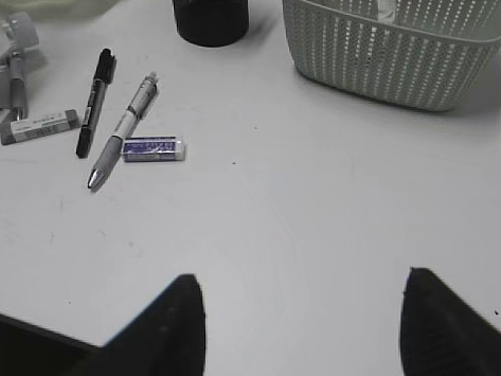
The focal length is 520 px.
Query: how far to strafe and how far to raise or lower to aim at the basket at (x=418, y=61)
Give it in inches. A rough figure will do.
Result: 4 inches right, then 0 inches up
